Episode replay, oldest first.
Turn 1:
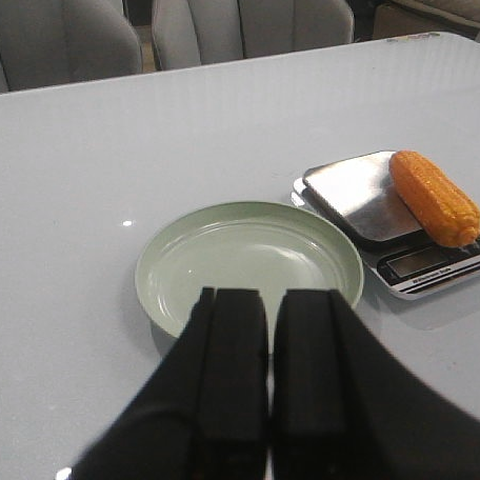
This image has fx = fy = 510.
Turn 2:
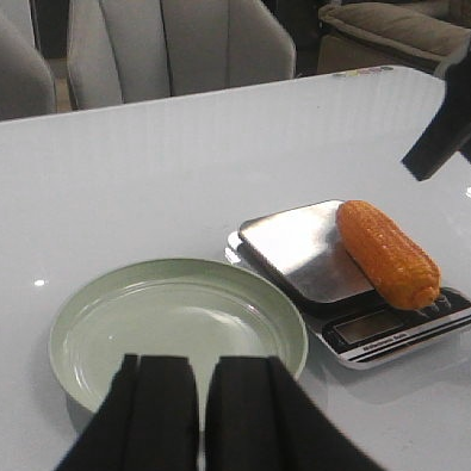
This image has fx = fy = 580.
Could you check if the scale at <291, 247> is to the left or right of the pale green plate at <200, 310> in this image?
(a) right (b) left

a

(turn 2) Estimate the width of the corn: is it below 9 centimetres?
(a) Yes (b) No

a

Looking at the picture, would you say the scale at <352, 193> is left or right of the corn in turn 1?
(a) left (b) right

a

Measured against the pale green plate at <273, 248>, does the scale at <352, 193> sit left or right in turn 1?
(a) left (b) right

b

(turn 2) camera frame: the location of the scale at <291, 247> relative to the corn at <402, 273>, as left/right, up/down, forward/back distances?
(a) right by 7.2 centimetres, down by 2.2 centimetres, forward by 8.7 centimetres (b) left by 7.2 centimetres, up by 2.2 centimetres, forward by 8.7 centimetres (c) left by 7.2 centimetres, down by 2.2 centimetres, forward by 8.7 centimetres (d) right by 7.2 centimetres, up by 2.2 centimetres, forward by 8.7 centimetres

b

